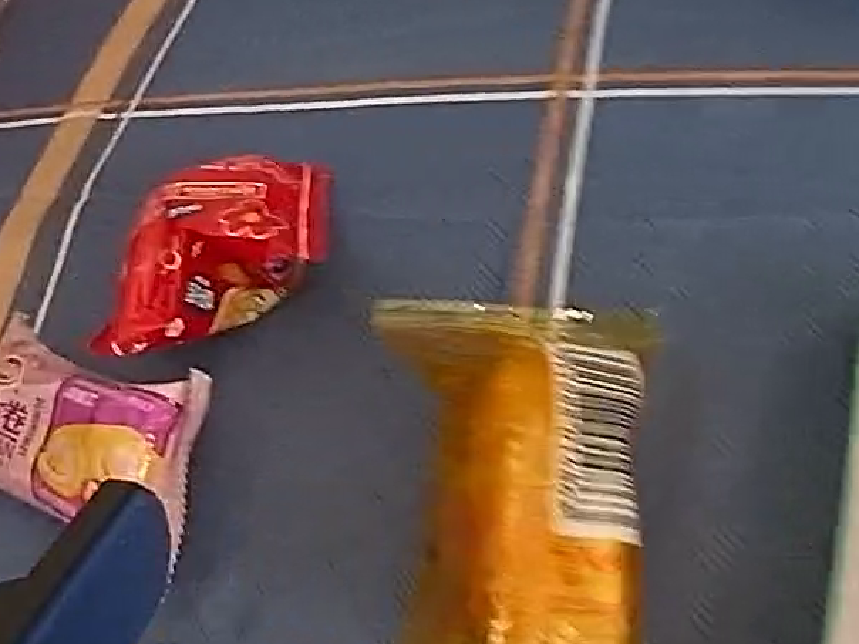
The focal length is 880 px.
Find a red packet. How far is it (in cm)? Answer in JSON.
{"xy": [226, 239], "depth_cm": 24.0}
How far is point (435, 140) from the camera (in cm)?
29.5
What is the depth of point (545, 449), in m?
0.182
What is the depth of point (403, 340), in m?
0.212
